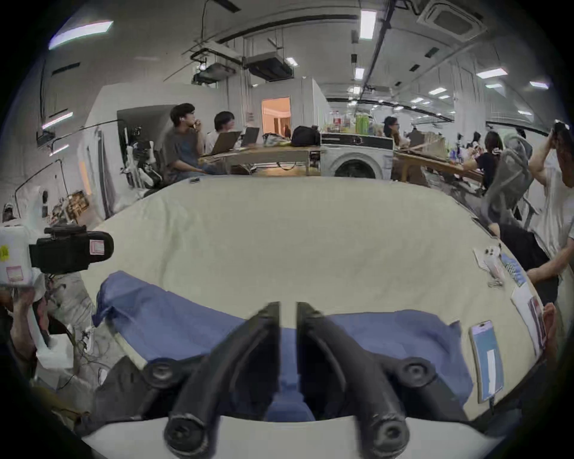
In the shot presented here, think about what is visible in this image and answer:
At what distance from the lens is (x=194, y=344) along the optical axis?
165 mm

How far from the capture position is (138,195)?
7.717 ft

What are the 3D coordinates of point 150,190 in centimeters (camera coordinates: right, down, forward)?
(-237.5, -68.3, 227.7)

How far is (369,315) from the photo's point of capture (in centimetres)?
21.9

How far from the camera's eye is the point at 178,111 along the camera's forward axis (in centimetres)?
116.6

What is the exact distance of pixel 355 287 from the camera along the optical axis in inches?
10.95

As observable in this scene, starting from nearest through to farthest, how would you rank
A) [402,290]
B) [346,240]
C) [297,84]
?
[402,290]
[346,240]
[297,84]

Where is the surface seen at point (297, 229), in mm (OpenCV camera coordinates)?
(29, -1, 462)

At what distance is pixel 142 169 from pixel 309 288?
11.348 feet

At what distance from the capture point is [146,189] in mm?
2358

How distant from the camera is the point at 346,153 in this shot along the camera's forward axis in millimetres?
1196

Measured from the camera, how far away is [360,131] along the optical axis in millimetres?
1094

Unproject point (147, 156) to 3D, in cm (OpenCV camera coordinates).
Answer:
(-261.3, -137.5, 227.9)

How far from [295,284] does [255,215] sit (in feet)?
1.046

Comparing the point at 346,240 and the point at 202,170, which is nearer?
the point at 346,240

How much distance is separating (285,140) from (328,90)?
6.802m

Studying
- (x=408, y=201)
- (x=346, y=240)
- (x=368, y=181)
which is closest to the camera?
(x=346, y=240)

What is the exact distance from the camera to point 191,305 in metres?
0.238

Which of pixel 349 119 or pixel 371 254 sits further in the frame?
pixel 349 119

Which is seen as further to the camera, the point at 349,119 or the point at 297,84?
the point at 297,84

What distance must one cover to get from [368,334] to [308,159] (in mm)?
1331

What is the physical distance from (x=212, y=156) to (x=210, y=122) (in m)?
4.980

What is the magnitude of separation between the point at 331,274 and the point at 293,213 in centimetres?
28.6
